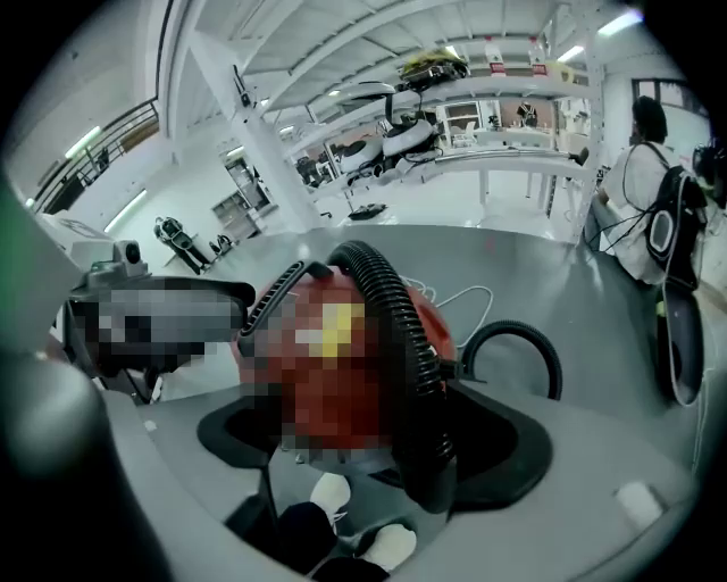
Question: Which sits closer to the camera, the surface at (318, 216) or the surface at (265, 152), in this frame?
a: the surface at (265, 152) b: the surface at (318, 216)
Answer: a

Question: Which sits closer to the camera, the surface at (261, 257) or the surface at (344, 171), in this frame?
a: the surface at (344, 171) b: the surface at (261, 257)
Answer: a

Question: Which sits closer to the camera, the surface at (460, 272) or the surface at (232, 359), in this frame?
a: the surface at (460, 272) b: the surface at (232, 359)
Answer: a

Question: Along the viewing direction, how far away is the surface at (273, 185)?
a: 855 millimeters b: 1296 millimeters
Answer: b

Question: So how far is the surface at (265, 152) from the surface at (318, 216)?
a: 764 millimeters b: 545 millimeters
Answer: a

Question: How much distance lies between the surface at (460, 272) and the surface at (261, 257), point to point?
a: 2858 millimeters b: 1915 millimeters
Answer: b

